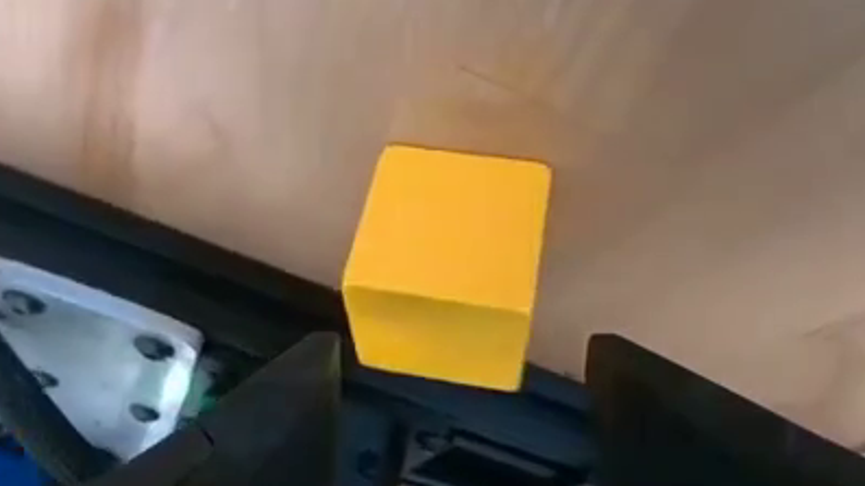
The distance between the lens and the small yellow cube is 4 in.
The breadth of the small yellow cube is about 1 in.
